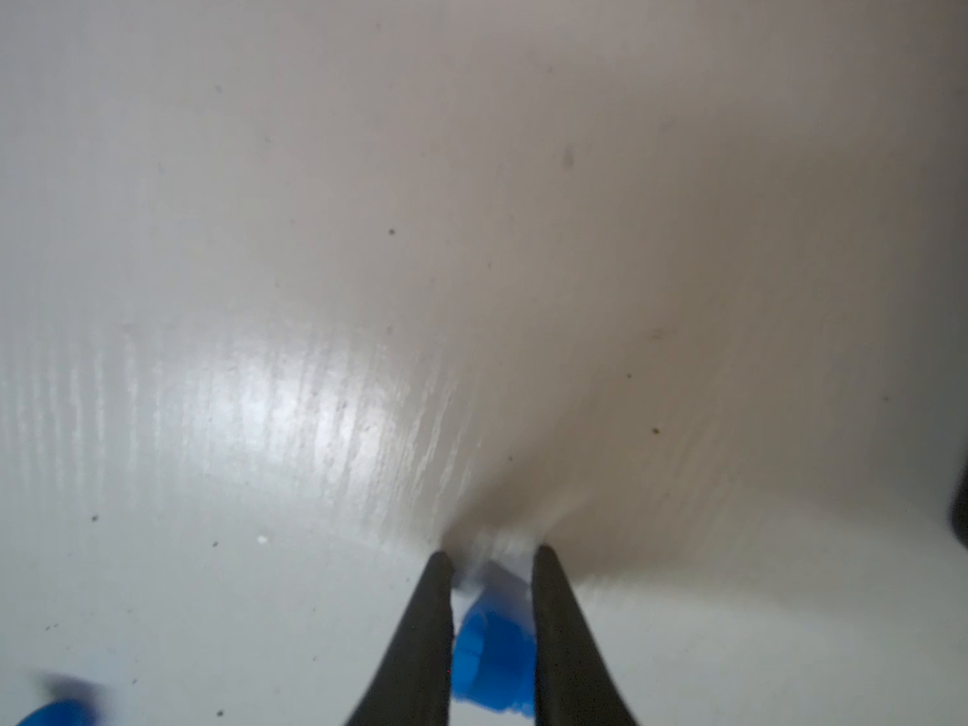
Question: What's the hand-relative offset to the blue stopper at (494,643)?
Answer: Right by 0.002 m; down by 0.009 m; back by 0.008 m.

